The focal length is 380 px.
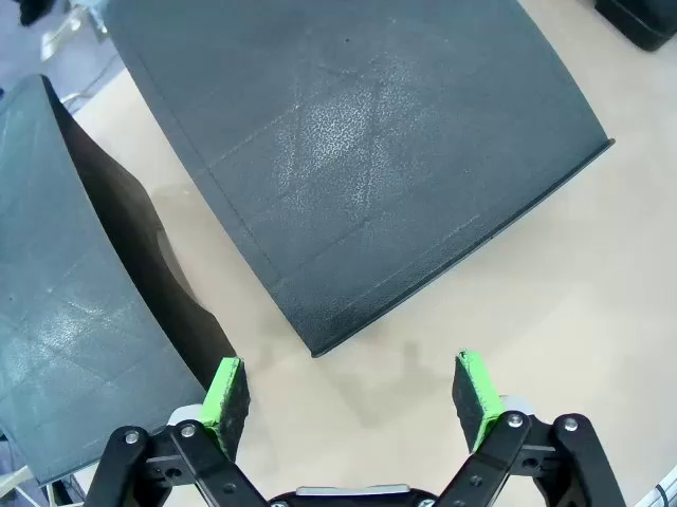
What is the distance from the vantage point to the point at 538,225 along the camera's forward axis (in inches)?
9.41

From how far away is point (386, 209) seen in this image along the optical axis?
185 millimetres

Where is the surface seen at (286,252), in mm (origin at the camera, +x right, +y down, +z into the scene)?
(-25, -2, 186)

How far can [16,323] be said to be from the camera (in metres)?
0.189

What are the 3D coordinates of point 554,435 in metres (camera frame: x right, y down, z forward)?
(0.059, 0.049, 0.084)

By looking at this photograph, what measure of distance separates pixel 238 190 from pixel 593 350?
9.98 inches

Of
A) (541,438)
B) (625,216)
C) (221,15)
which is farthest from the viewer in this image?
(625,216)

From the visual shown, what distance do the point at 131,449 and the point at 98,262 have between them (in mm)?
139

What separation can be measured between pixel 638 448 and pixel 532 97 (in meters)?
0.273

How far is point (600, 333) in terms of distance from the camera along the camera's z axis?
223 millimetres

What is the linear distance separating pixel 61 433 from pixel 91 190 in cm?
17.1

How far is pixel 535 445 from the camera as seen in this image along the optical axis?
85mm

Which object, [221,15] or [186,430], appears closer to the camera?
[186,430]

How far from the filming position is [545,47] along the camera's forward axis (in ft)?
0.576

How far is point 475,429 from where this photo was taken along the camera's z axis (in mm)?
103

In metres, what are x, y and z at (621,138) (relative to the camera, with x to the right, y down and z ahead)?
(0.227, -0.094, 0.236)

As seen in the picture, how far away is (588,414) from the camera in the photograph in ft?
0.710

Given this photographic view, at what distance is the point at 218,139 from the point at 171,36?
2.84 inches

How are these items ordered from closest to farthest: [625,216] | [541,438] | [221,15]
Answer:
[541,438]
[221,15]
[625,216]

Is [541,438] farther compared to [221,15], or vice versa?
[221,15]

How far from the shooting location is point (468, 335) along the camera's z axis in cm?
23.7

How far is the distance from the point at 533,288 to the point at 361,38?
0.190 m

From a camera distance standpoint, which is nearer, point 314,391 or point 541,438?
point 541,438
